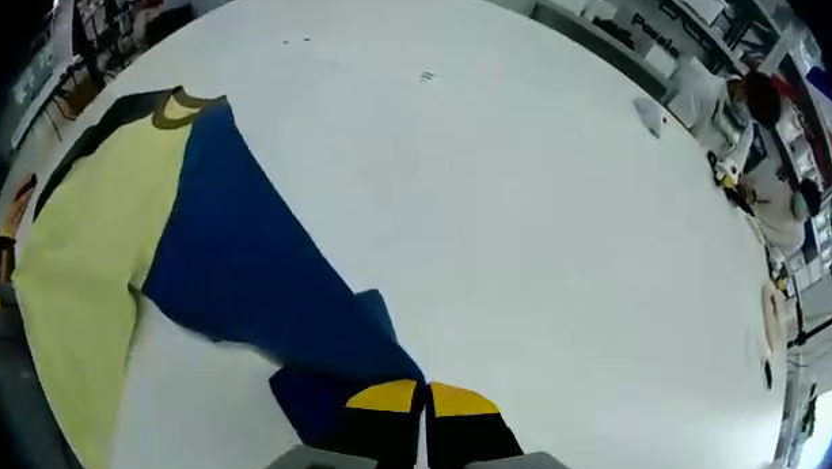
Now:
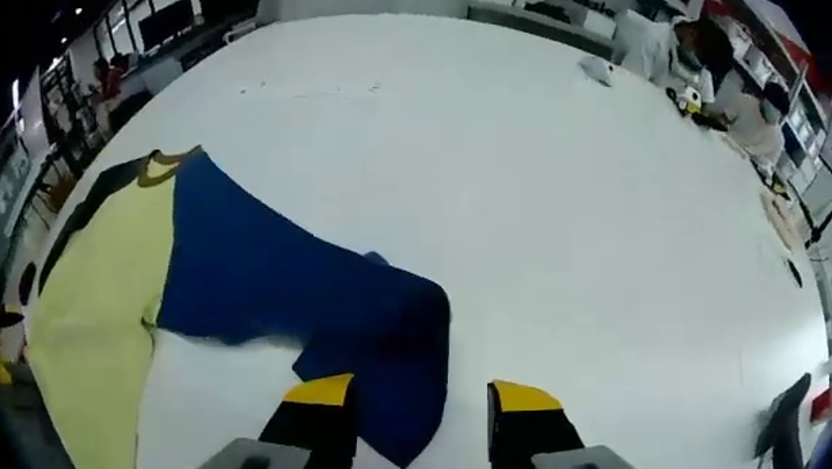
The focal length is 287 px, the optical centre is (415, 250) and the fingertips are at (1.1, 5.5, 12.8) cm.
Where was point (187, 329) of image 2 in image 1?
[172, 306]
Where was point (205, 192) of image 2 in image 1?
[218, 154]
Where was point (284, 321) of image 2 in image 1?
[264, 332]
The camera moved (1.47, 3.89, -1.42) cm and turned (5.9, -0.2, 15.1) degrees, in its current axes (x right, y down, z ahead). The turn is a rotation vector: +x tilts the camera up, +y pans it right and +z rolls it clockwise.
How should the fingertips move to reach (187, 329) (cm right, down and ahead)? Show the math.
Same point in image 1: (172, 306)
Lens distortion: too large to triangulate
Depth by eye ≈ 14.8 cm
Right of the camera ≈ -15.9 cm
Down from the camera ≈ 5.6 cm
Offset = (right, down, depth) − fingertips = (-15.9, 5.6, 14.8) − (1.1, 5.5, 12.8) = (-17.0, 0.1, 2.0) cm
Between the fingers? no
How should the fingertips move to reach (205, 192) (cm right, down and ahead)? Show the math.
Same point in image 1: (218, 154)
Lens distortion: too large to triangulate
Depth by eye ≈ 21.9 cm
Right of the camera ≈ -20.4 cm
Down from the camera ≈ -5.6 cm
Offset = (right, down, depth) − fingertips = (-20.4, -5.6, 21.9) − (1.1, 5.5, 12.8) = (-21.5, -11.1, 9.1) cm
Between the fingers? no
